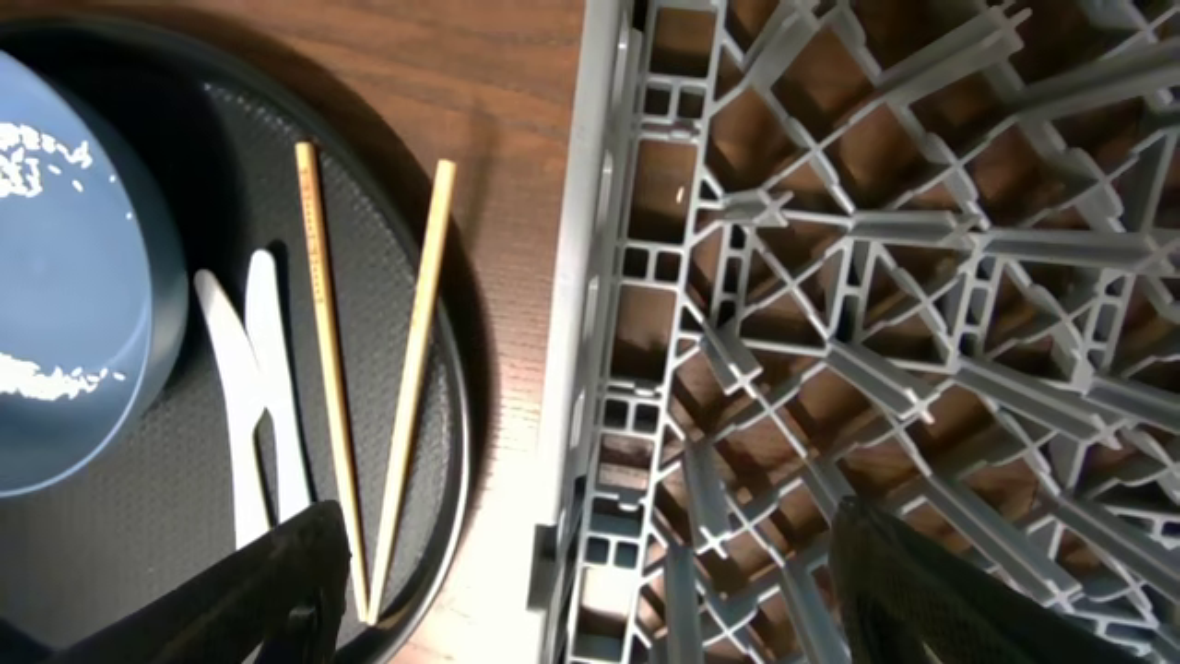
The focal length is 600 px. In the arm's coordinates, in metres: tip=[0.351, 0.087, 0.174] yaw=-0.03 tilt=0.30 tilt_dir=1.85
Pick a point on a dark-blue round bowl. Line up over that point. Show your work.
Dark-blue round bowl: pixel (93, 259)
Where the gripper would land: (623, 353)
Offset right in the picture ≈ -0.258 m
Offset up in the picture ≈ 0.040 m
Picture right, in the arm's axes = (cos(yaw), sin(yaw)) = (cos(-0.03), sin(-0.03)) = (1.000, -0.030)
Picture up, in the arm's axes = (-sin(yaw), cos(yaw)) = (0.030, 1.000)
Move = offset right × picture right + offset up × picture up = -0.258 × (1.000, -0.030) + 0.040 × (0.030, 1.000) = (-0.257, 0.048) m
New position = tip + move = (0.351, 0.087) + (-0.257, 0.048) = (0.094, 0.135) m
Length of the move = √((-0.257)² + 0.048²) = 0.261 m
Lined up already (within 0.02 m)? 0.261 ≥ 0.02, so no
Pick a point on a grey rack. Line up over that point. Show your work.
Grey rack: pixel (1120, 257)
Where the gripper would land: (623, 353)
Offset right in the picture ≈ 0.184 m
Offset up in the picture ≈ 0.047 m
Picture right, in the arm's axes = (cos(yaw), sin(yaw)) = (cos(-0.03), sin(-0.03)) = (1.000, -0.030)
Picture up, in the arm's axes = (-sin(yaw), cos(yaw)) = (0.030, 1.000)
Move = offset right × picture right + offset up × picture up = 0.184 × (1.000, -0.030) + 0.047 × (0.030, 1.000) = (0.185, 0.041) m
New position = tip + move = (0.351, 0.087) + (0.185, 0.041) = (0.536, 0.128) m
Length of the move = √(0.185² + 0.041²) = 0.189 m
Lined up already (within 0.02 m)? 0.189 ≥ 0.02, so no
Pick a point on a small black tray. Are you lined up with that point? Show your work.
Small black tray: pixel (120, 532)
Where the gripper would land: (623, 353)
Offset right in the picture ≈ -0.268 m
Offset up in the picture ≈ -0.106 m
Picture right, in the arm's axes = (cos(yaw), sin(yaw)) = (cos(-0.03), sin(-0.03)) = (1.000, -0.030)
Picture up, in the arm's axes = (-sin(yaw), cos(yaw)) = (0.030, 1.000)
Move = offset right × picture right + offset up × picture up = -0.268 × (1.000, -0.030) + (-0.106) × (0.030, 1.000) = (-0.271, -0.098) m
New position = tip + move = (0.351, 0.087) + (-0.271, -0.098) = (0.080, -0.011) m
Length of the move = √((-0.271)² + (-0.098)²) = 0.288 m
Lined up (within 0.02 m)? 0.288 ≥ 0.02, so no
